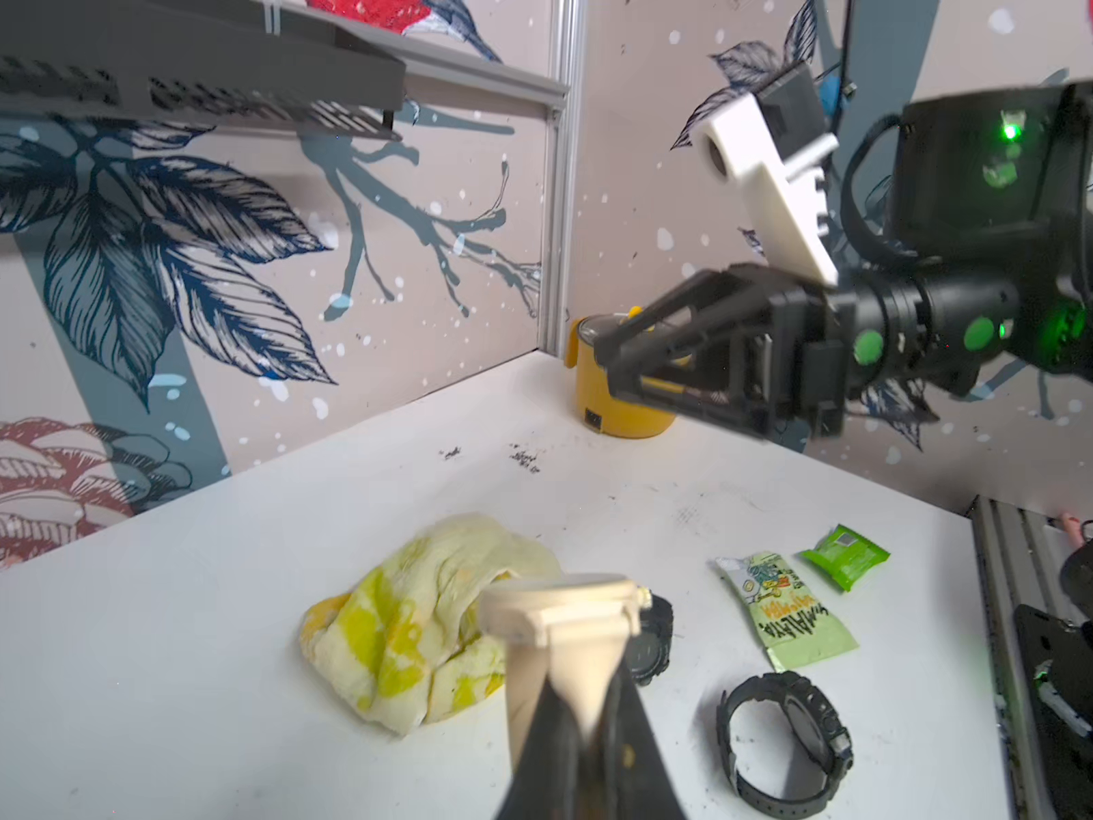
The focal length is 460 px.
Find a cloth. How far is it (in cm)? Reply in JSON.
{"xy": [394, 641], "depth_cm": 31.4}
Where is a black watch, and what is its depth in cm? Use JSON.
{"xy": [822, 736], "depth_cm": 29.1}
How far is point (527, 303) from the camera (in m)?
0.897
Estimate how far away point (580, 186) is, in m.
0.824
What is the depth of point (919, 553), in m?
0.514
